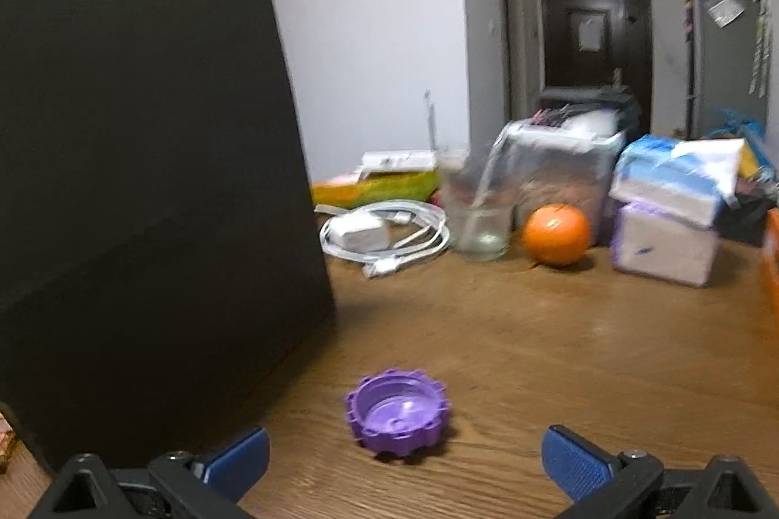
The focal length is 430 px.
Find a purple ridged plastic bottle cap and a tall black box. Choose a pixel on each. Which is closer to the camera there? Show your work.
Purple ridged plastic bottle cap: at (398, 412), depth ≈ 22.5 cm
Tall black box: at (123, 171), depth ≈ 16.1 cm
Compare the depths: 16.1 < 22.5
Closer: tall black box
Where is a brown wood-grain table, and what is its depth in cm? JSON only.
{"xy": [610, 354], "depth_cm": 27.3}
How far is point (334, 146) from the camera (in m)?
2.855
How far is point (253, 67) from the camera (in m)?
0.222
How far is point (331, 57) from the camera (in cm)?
250.0
